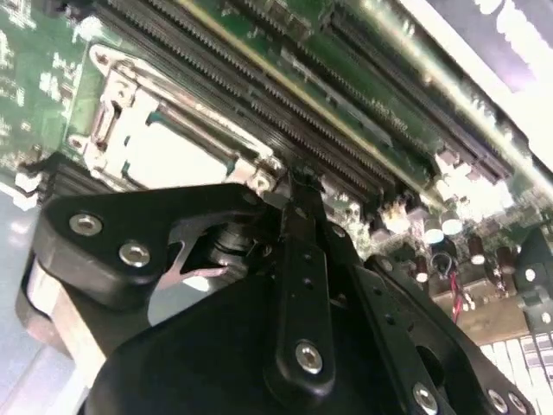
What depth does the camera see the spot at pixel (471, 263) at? Around 6.7 inches
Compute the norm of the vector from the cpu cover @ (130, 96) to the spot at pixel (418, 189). Around 4.8 inches
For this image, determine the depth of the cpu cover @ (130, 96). Around 5.4 inches
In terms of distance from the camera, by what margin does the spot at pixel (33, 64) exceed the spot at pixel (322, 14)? Around 1.5 inches
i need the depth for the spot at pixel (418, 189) Around 5.5 inches
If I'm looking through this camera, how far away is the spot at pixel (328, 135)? Around 5.4 inches
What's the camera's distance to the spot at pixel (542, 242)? Around 5.9 inches
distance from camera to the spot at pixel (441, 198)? Around 5.5 inches
